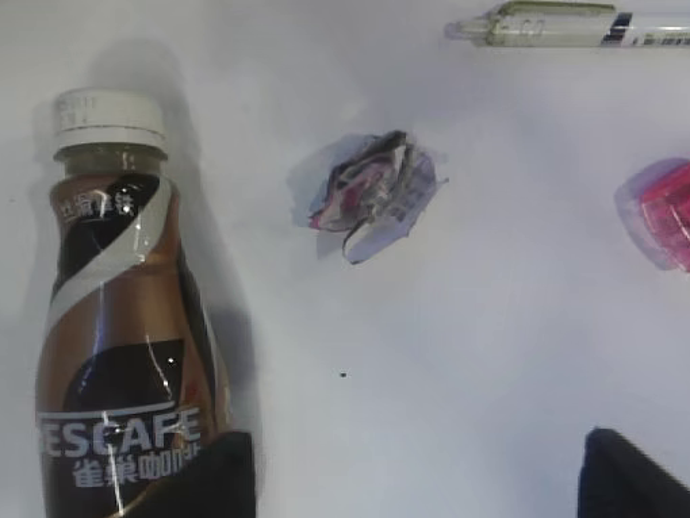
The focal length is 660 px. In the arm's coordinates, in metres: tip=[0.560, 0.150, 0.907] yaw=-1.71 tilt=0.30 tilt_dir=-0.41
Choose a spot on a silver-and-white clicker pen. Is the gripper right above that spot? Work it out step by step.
Silver-and-white clicker pen: pixel (518, 23)
Going straight down, the gripper lands at: (385, 357)
Gap right in the image ≈ 0.047 m
Gap up in the image ≈ 0.124 m
Image right, in the arm's axes = (cos(yaw), sin(yaw)) = (cos(-1.71), sin(-1.71)) = (-0.139, -0.990)
Image up, in the arm's axes = (-sin(yaw), cos(yaw)) = (0.990, -0.139)
Move = gap right · image right + gap up · image up = 0.047 · (-0.139, -0.990) + 0.124 · (0.990, -0.139) = (0.116, -0.064) m
New position = tip + move = (0.560, 0.150) + (0.116, -0.064) = (0.676, 0.086) m
Distance to move = √(0.116² + (-0.064)²) = 0.132 m
Lined up (within 0.02 m)? 0.132 ≥ 0.02, so no
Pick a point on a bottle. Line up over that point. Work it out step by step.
Bottle: pixel (130, 379)
Going straight down, the gripper lands at: (385, 357)
Gap right in the image ≈ -0.076 m
Gap up in the image ≈ 0.003 m
Image right, in the arm's axes = (cos(yaw), sin(yaw)) = (cos(-1.71), sin(-1.71)) = (-0.139, -0.990)
Image up, in the arm's axes = (-sin(yaw), cos(yaw)) = (0.990, -0.139)
Move = gap right · image right + gap up · image up = -0.076 · (-0.139, -0.990) + 0.003 · (0.990, -0.139) = (0.014, 0.075) m
New position = tip + move = (0.560, 0.150) + (0.014, 0.075) = (0.574, 0.225) m
Distance to move = √(0.014² + 0.075²) = 0.076 m
Lined up already (within 0.02 m)? 0.076 ≥ 0.02, so no
